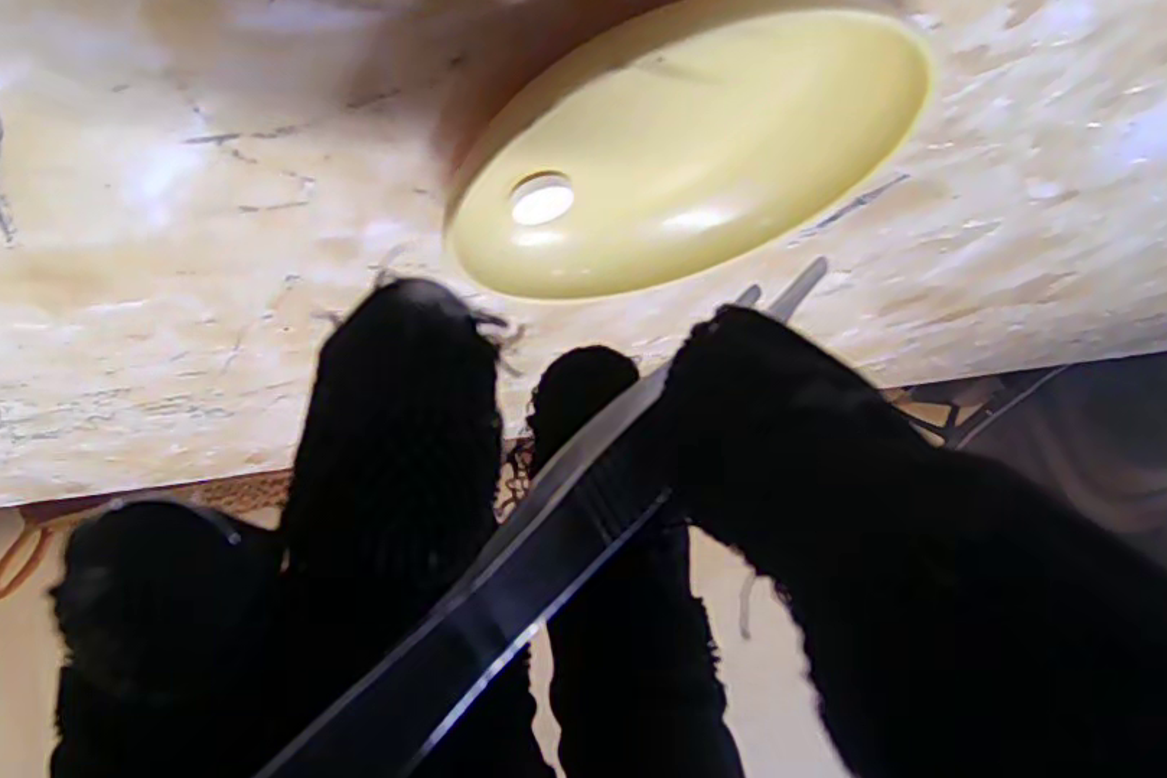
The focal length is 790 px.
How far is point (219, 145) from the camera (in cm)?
15.0
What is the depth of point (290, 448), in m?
0.37
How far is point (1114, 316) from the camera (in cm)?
52.0
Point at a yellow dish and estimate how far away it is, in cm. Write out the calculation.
Pixel: (716, 120)
Opposite edges: (447, 237), (921, 39)
Apparent size = sqrt((921 - 447)**2 + (237 - 39)**2) = 514 px
Physical size ~ 9.5 cm
Depth = focal length * physical size / apparent size = 790 * 9.5 / 514 = 14.6 cm
